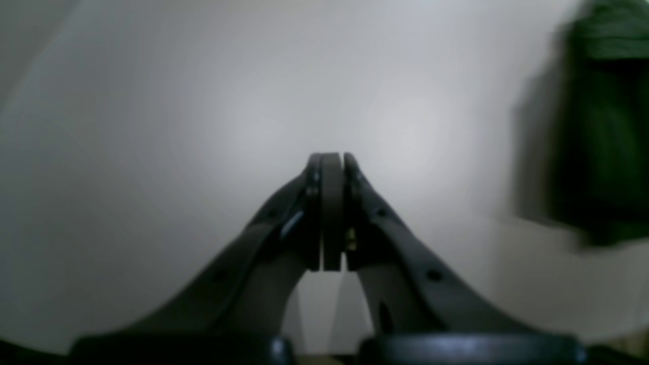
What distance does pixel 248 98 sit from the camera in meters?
0.19

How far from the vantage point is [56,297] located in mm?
180

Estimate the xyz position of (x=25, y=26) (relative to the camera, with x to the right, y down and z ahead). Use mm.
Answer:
(-246, -128, 215)

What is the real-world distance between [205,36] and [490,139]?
0.710ft

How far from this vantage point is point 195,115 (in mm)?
193

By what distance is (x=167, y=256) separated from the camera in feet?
0.59

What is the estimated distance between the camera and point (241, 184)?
7.26 inches

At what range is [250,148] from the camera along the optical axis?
188 mm

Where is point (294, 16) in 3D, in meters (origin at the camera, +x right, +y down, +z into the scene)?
(-0.026, -0.125, 0.203)

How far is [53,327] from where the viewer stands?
0.18 meters

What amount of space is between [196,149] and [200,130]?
0.01 m

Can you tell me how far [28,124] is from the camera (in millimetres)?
199

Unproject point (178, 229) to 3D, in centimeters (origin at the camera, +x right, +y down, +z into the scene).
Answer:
(-10.0, 2.9, 18.2)

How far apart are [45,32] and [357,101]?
9.90 inches

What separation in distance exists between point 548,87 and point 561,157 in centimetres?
5.0

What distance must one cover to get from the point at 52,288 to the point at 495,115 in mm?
322

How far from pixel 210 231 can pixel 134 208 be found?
0.185ft

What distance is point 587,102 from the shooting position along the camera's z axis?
176 mm
